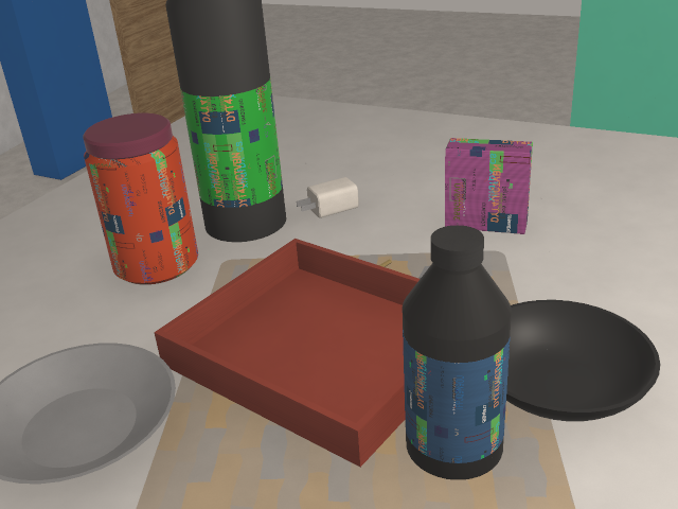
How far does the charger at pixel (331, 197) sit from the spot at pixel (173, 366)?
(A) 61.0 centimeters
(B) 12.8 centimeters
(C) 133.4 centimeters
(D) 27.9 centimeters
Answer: D
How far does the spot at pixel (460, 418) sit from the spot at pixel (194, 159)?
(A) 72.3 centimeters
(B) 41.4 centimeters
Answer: B
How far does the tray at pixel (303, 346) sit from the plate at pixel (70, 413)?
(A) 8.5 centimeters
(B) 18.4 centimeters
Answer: B
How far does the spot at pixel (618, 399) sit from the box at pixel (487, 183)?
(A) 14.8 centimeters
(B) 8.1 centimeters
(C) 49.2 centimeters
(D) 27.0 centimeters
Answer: D
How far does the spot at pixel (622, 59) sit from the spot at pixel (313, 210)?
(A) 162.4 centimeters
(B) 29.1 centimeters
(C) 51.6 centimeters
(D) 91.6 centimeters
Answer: A
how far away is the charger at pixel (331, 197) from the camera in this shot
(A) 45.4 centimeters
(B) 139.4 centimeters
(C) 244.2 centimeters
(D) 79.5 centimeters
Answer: D
